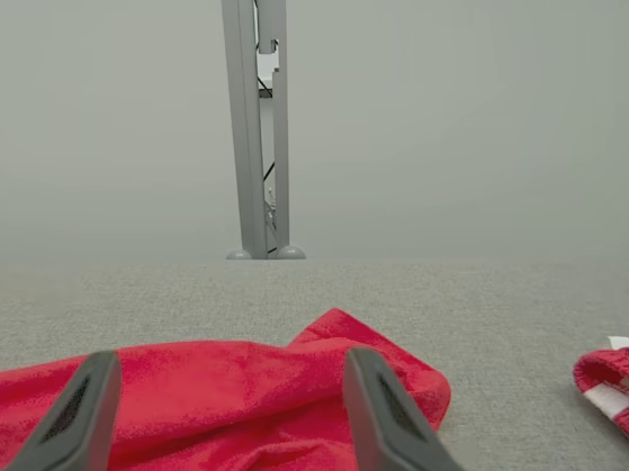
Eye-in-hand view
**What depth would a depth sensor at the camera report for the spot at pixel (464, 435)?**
10.7 in

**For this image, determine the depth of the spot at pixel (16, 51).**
26.1 in

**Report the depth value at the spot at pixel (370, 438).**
3.4 in

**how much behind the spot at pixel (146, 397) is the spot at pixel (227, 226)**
21.2 in

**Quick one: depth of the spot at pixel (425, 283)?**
16.8 in

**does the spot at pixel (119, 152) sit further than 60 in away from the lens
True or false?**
false

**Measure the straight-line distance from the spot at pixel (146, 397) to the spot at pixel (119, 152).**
21.8 in

